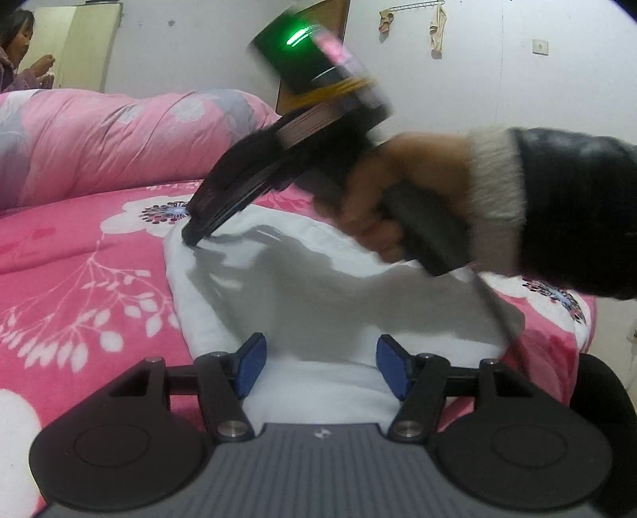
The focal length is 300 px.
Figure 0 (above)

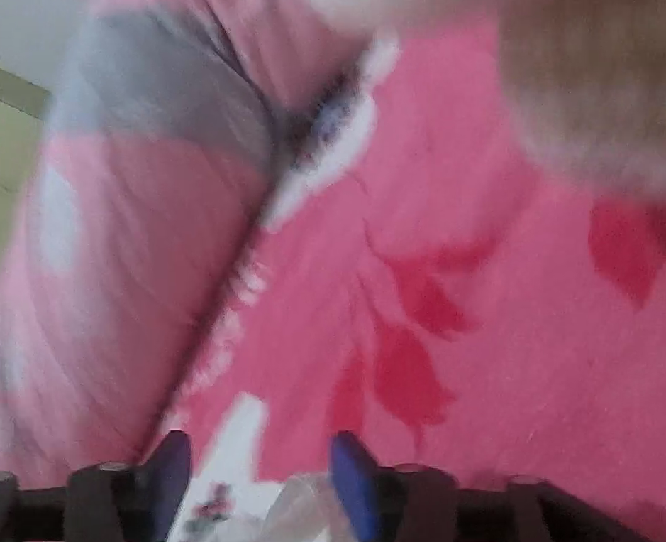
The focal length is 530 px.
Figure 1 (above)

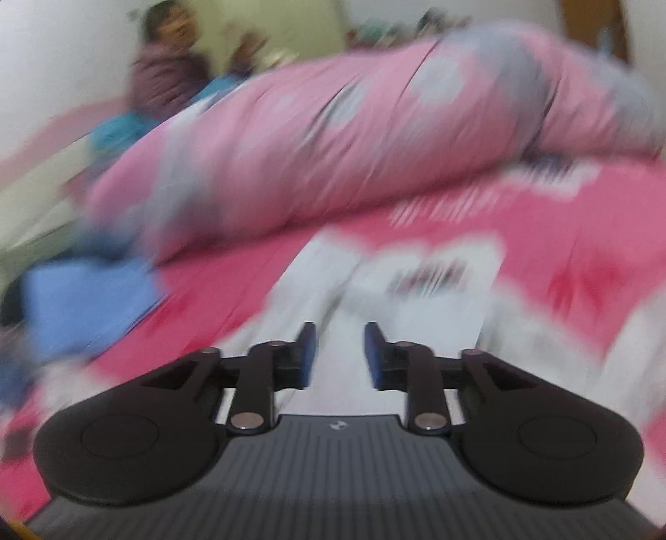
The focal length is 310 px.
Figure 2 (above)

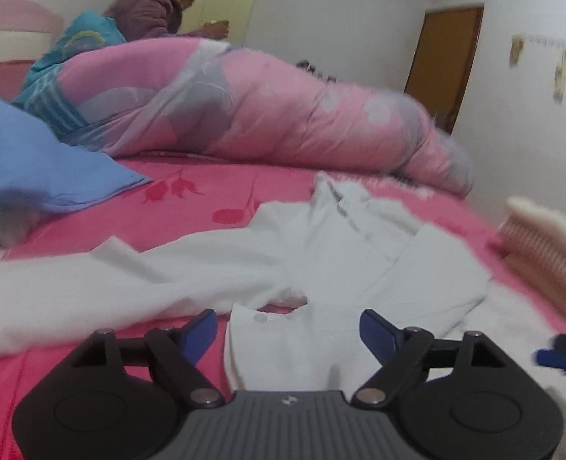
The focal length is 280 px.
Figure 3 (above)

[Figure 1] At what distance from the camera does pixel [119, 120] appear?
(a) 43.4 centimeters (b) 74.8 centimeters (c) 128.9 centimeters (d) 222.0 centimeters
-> a
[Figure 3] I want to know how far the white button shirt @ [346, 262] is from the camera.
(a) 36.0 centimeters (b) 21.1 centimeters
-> a
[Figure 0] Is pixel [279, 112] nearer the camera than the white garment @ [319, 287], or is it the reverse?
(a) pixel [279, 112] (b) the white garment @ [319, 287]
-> b
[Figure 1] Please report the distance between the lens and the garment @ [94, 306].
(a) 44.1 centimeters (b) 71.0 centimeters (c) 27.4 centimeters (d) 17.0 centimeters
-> a
